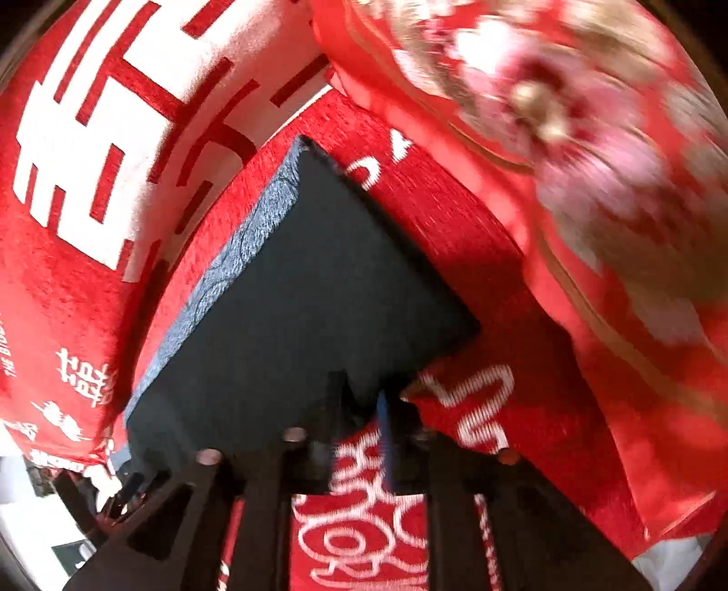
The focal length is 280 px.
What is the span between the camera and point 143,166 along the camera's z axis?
157 mm

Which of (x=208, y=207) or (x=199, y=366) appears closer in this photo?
(x=199, y=366)

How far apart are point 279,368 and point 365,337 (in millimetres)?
62

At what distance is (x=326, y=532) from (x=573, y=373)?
0.193 meters

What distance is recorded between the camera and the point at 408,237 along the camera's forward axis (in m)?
0.145

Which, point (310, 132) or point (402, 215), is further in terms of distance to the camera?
point (310, 132)

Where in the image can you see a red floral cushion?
(592, 159)

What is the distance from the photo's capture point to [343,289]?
0.151 m

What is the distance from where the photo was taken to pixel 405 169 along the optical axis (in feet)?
0.496

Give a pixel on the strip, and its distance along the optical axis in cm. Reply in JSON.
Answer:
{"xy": [237, 268], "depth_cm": 18.2}

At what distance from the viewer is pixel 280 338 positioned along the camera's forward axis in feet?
0.545

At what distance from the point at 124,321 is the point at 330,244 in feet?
1.011

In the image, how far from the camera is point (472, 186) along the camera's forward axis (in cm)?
13.1

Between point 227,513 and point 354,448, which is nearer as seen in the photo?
point 227,513

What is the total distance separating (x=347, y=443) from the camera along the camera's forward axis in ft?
0.503

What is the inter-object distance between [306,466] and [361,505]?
0.373ft

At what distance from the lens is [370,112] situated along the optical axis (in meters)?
0.165

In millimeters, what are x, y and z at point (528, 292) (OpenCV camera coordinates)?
(84, -8, 121)

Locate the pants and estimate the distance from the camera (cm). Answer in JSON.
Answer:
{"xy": [319, 291], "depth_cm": 15.7}

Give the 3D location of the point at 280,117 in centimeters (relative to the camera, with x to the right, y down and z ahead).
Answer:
(-7.4, -18.0, 21.2)
